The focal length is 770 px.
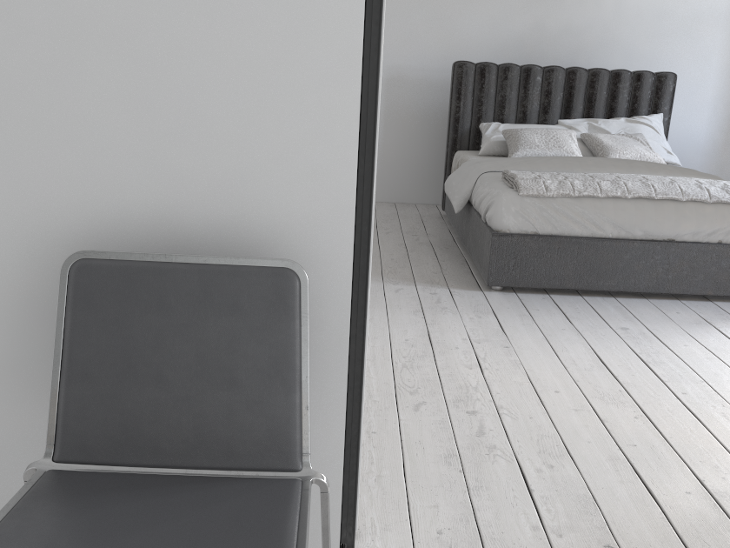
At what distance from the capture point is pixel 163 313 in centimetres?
131

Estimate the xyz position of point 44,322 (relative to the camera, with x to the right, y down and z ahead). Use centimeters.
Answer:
(-60, 9, 146)

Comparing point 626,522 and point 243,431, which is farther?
point 626,522

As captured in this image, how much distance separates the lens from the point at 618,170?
182 inches

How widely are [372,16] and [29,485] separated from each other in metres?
1.06

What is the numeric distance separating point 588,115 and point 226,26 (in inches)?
193

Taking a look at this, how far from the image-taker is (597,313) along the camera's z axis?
12.4 ft

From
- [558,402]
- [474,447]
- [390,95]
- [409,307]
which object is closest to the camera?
[474,447]

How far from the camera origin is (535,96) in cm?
574

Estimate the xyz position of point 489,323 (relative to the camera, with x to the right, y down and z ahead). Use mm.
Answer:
(574, 226, 3541)

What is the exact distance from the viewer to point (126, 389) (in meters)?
1.32

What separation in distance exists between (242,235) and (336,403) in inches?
14.8

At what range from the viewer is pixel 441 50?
6.14m

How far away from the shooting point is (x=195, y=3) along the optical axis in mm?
1311

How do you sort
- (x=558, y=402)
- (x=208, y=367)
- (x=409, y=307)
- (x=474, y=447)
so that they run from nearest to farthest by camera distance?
(x=208, y=367)
(x=474, y=447)
(x=558, y=402)
(x=409, y=307)

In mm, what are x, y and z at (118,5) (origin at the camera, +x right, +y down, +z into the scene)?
(-416, -453, 1311)

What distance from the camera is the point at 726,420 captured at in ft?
8.70

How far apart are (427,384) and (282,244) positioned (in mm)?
1520

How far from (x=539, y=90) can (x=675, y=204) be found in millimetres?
2102

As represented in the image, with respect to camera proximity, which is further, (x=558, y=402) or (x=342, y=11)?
(x=558, y=402)

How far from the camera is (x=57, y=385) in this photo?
4.33 ft

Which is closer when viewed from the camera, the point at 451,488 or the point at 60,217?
the point at 60,217

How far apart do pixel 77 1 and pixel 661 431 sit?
7.07ft
